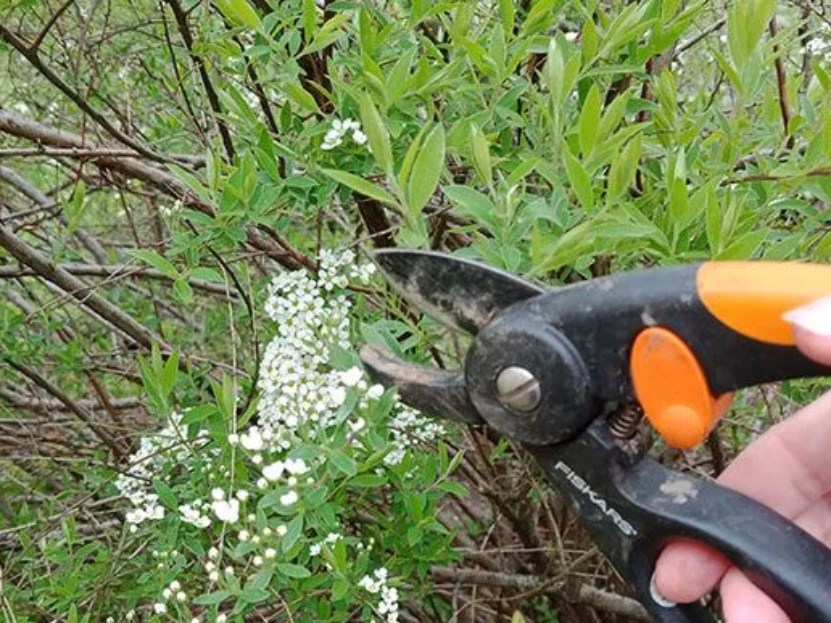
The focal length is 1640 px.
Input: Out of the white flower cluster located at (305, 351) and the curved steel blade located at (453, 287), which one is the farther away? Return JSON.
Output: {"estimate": "white flower cluster"}
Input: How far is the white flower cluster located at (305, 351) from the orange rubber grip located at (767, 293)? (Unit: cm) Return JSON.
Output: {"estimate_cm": 18.8}
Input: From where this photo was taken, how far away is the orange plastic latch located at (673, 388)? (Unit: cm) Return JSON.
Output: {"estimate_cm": 46.7}
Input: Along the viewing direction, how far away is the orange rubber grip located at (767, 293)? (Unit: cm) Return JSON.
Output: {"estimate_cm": 43.8}
